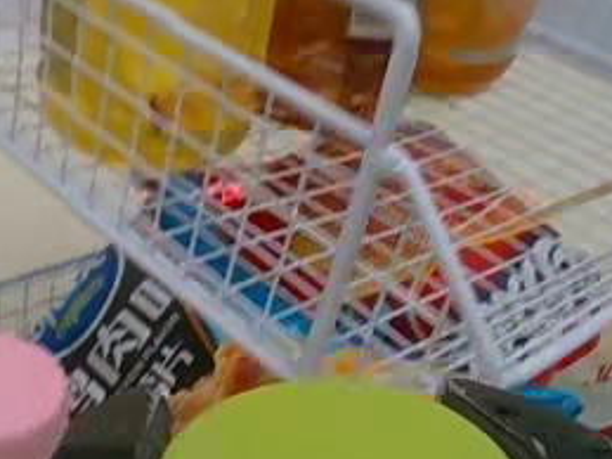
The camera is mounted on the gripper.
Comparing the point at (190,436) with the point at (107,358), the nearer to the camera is the point at (190,436).
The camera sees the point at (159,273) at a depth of 0.217 metres.
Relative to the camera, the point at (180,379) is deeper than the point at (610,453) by 0.194 metres.
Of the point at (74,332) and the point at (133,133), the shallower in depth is the point at (133,133).
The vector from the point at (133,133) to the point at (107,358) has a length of 0.080 metres.
